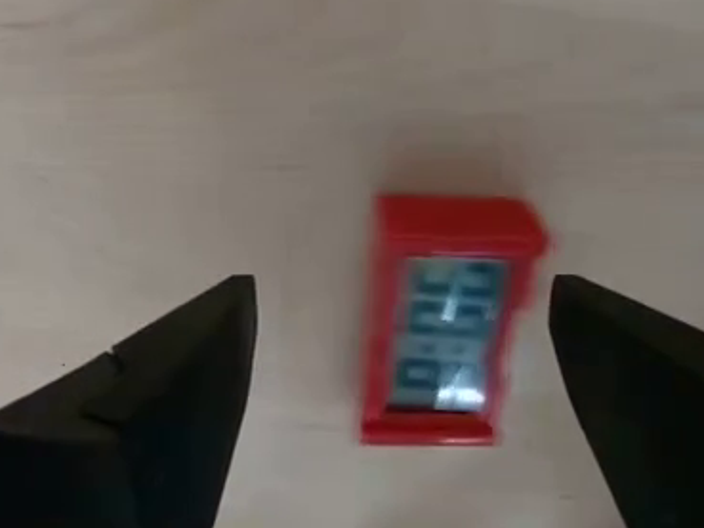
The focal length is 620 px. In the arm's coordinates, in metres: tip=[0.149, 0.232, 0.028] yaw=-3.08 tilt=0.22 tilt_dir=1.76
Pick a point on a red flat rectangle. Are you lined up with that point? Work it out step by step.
Red flat rectangle: at (453, 317)
Spot straight below the gripper: (392, 236)
Gap right in the picture ≈ 0.015 m
Gap up in the picture ≈ -0.021 m
Picture right, in the arm's axes = (cos(yaw), sin(yaw)) = (cos(-3.08), sin(-3.08)) = (-0.998, -0.062)
Picture up, in the arm's axes = (-sin(yaw), cos(yaw)) = (0.062, -0.998)
Move = gap right × picture right + gap up × picture up = 0.015 × (-0.998, -0.062) + (-0.021) × (0.062, -0.998) = (-0.016, 0.020) m
Goal = tip + move = (0.149, 0.232) + (-0.016, 0.020) = (0.133, 0.252) m
Length of the move = √((-0.016)² + 0.020²) = 0.026 m
Lined up (within 0.02 m)? 0.026 ≥ 0.02, so no
